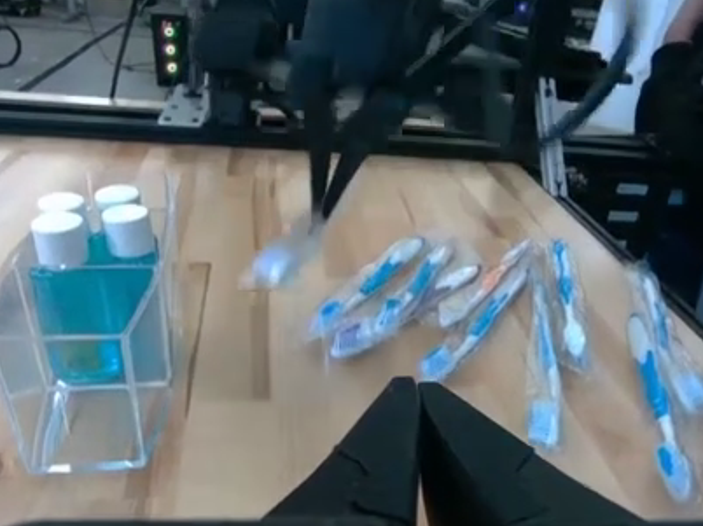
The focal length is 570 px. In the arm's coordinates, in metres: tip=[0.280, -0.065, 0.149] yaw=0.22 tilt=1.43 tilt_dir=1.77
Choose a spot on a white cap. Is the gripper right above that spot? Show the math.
White cap: at (58, 229)
Spot straight below the gripper: below the picture
Offset right in the picture: about -0.133 m
Offset up in the picture: about 0.128 m
Picture right, in the arm's axes = (cos(yaw), sin(yaw)) = (cos(0.22), sin(0.22)) = (0.976, 0.218)
Picture up, in the arm's axes = (-sin(yaw), cos(yaw)) = (-0.218, 0.976)
Move = offset right * picture right + offset up * picture up = -0.133 * (0.976, 0.218) + 0.128 * (-0.218, 0.976) = (-0.158, 0.096) m
Target = tip + move = (0.280, -0.065) + (-0.158, 0.096) = (0.122, 0.031) m
Length of the move = sqrt((-0.158)^2 + 0.096^2) = 0.185 m
Lined up (within 0.02 m)? 0.185 >= 0.02, so no
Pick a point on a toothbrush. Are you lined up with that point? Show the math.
Toothbrush: at (672, 463)
Spot straight below the gripper: below the picture
Offset right in the picture: about 0.153 m
Offset up in the picture: about 0.117 m
Picture right, in the arm's axes = (cos(yaw), sin(yaw)) = (cos(0.22), sin(0.22)) = (0.976, 0.218)
Picture up, in the arm's axes = (-sin(yaw), cos(yaw)) = (-0.218, 0.976)
Move = offset right * picture right + offset up * picture up = 0.153 * (0.976, 0.218) + 0.117 * (-0.218, 0.976) = (0.124, 0.148) m
Target = tip + move = (0.280, -0.065) + (0.124, 0.148) = (0.404, 0.083) m
Length of the move = sqrt(0.124^2 + 0.148^2) = 0.193 m
Lined up (within 0.02 m)? 0.193 >= 0.02, so no
